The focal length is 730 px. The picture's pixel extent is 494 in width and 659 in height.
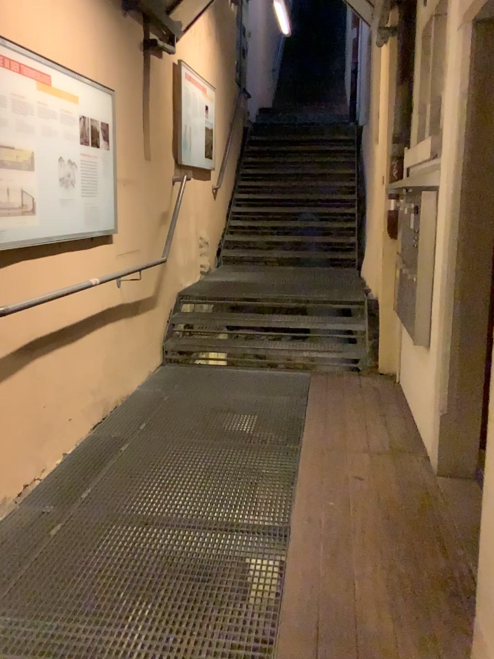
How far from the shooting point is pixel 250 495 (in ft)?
10.9

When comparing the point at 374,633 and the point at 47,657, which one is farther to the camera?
the point at 374,633

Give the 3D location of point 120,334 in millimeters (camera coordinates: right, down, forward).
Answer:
(-834, 29, 4756)

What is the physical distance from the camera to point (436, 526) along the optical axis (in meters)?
3.05

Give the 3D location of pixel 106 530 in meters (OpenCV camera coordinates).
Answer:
(-0.57, 0.81, 2.94)

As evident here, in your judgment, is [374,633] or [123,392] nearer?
[374,633]

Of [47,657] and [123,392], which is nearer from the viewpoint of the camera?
[47,657]

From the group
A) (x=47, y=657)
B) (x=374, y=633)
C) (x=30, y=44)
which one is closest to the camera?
(x=47, y=657)

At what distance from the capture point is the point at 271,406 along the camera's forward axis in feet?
15.4

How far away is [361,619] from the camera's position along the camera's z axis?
2.37m

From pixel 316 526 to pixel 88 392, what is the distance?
1776 millimetres

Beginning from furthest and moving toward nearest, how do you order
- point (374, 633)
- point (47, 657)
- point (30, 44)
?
point (30, 44)
point (374, 633)
point (47, 657)

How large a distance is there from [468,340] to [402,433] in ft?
3.18

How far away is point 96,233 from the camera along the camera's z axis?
13.8ft

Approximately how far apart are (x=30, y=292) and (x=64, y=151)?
2.67ft

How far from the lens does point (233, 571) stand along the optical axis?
2654 mm

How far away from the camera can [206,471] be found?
3.61 m

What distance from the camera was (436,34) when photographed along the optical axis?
3728 mm

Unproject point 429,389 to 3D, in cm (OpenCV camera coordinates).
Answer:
(96, 31, 387)

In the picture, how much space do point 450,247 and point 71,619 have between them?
97.0 inches

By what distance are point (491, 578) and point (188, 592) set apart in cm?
111

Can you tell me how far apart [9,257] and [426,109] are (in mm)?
2355

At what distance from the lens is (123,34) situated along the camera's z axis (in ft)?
15.5
